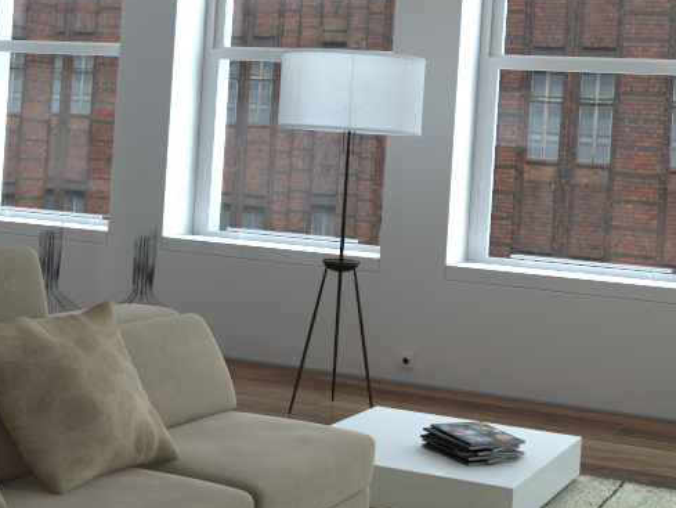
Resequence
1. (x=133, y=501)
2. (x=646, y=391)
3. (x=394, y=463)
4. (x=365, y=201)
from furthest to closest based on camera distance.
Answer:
(x=365, y=201)
(x=646, y=391)
(x=394, y=463)
(x=133, y=501)

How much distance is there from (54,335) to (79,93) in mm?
5003

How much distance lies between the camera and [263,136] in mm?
7530

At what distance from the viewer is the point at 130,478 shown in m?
3.28

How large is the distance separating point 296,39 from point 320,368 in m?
2.00

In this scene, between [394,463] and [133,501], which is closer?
[133,501]

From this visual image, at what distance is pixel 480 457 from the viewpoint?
441cm

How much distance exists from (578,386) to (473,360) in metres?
0.59

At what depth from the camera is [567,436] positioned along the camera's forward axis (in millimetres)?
4925

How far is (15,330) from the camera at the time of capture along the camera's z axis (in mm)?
3279

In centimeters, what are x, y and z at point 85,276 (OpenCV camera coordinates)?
(-156, 13, 774)

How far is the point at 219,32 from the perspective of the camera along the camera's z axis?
302 inches

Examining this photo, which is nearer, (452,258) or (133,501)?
(133,501)

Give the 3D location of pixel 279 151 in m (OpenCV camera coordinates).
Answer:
(-0.35, -0.63, 7.49)

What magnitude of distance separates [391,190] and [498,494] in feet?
9.55

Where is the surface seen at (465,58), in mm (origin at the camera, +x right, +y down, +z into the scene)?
(702, -1075, 6687)

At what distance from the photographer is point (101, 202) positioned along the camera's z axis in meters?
8.08

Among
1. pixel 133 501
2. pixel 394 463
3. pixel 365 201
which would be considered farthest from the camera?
pixel 365 201

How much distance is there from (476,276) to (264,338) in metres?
1.36

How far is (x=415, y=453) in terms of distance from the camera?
14.9 feet

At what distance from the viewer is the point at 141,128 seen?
751cm

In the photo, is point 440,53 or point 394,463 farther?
point 440,53

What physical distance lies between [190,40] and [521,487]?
4.21m
